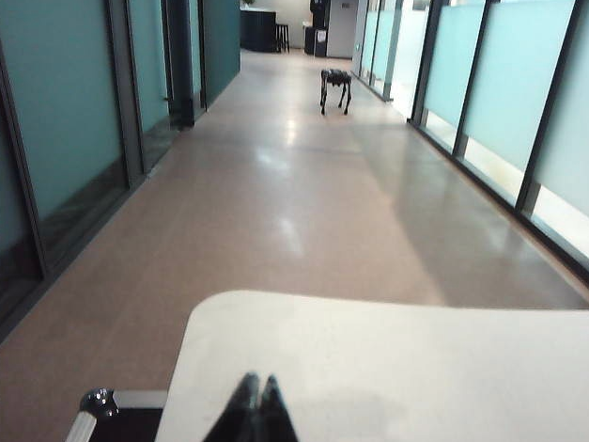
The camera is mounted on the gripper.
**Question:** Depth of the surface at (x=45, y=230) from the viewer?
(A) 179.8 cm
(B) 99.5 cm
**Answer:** A

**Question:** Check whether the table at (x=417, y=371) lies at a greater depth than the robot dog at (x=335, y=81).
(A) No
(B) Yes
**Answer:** A

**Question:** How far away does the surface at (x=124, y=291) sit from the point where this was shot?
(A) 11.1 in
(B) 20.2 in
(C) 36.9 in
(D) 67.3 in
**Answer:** D

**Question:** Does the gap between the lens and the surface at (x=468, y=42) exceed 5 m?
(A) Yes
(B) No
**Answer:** B

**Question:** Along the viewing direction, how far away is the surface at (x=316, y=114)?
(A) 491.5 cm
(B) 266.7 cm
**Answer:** A

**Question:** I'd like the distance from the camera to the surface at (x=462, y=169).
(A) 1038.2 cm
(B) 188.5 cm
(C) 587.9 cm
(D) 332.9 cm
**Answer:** D

